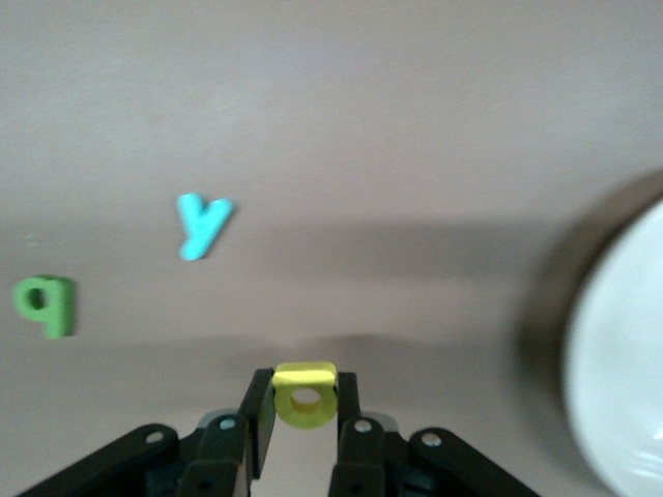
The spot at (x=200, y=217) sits 19.6 cm from the camera.
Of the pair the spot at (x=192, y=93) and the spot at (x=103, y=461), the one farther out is the spot at (x=192, y=93).
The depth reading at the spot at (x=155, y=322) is 21.4 cm.
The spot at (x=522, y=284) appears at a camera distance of 21.1 cm.
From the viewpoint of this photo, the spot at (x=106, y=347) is 21.6 cm away.
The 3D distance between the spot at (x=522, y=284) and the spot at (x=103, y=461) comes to 19.6 cm.
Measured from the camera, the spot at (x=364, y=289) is 21.1 cm away.
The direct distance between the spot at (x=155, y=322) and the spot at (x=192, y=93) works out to 11.9 cm.
